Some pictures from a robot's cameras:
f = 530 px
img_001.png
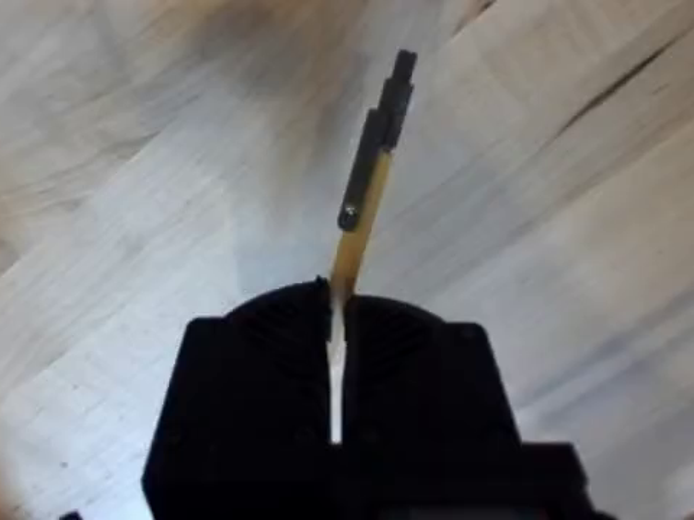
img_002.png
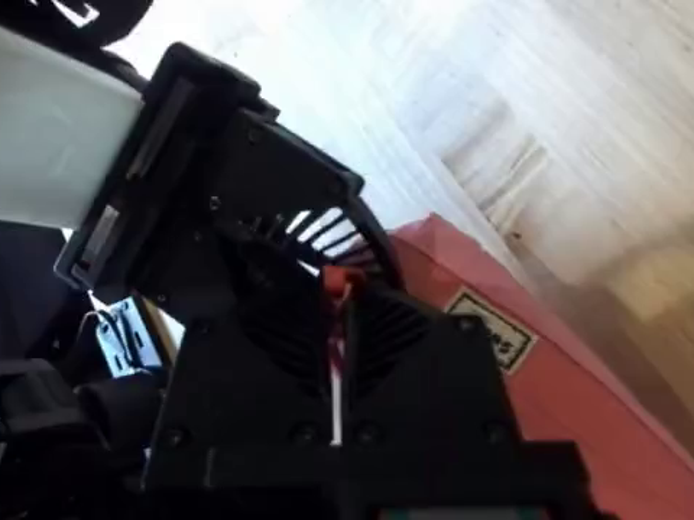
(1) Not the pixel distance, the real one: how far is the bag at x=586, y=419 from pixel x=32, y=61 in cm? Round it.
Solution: The vector from the bag at x=586, y=419 to pixel x=32, y=61 has a length of 23 centimeters.
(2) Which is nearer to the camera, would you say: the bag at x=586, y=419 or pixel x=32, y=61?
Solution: The bag at x=586, y=419 and pixel x=32, y=61 differ in depth, and the closer of them is pixel x=32, y=61.
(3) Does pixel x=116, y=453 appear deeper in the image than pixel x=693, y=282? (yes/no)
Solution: Yes.
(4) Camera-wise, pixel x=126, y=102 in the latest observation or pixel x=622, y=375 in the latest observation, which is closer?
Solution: In the depth comparison of pixel x=126, y=102 in the latest observation and pixel x=622, y=375 in the latest observation, the closer one is pixel x=126, y=102 in the latest observation.
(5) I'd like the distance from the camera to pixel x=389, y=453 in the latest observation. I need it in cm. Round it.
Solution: The depth of pixel x=389, y=453 in the latest observation is 11 centimeters.
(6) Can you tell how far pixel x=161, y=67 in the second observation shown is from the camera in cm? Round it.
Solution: Pixel x=161, y=67 in the second observation shown appears at a camera distance of 18 centimeters.
